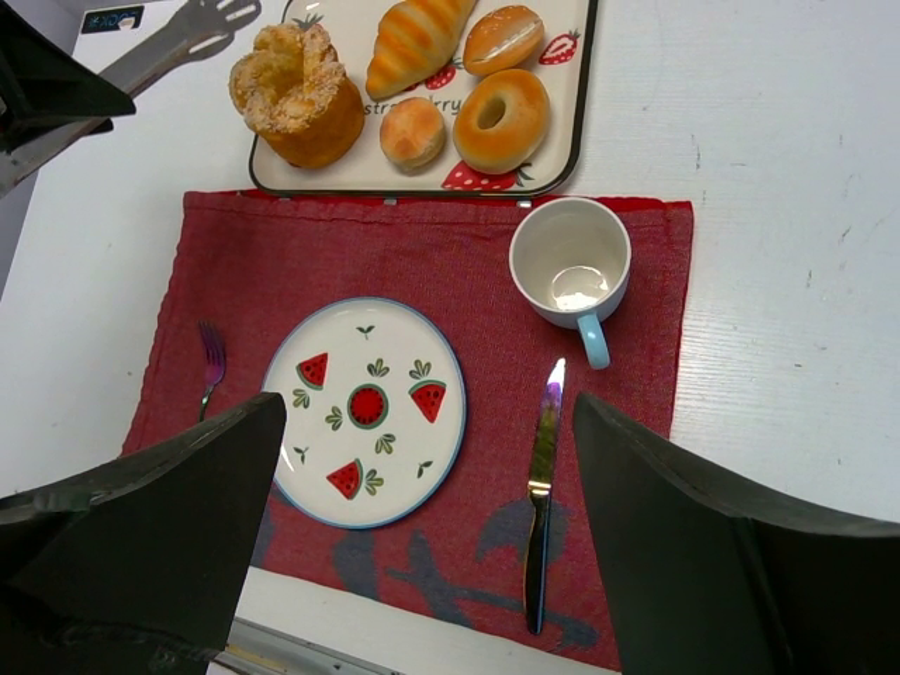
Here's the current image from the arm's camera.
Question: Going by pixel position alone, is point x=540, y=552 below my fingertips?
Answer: yes

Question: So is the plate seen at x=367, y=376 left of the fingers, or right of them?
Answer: left

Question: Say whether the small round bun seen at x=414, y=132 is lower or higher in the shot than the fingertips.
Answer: higher

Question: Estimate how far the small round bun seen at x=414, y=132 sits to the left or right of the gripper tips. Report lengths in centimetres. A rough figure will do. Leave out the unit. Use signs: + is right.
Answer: -3

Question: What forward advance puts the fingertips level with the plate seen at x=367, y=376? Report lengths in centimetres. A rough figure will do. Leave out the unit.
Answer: 22

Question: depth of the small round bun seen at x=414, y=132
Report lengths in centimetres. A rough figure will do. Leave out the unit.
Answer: 51

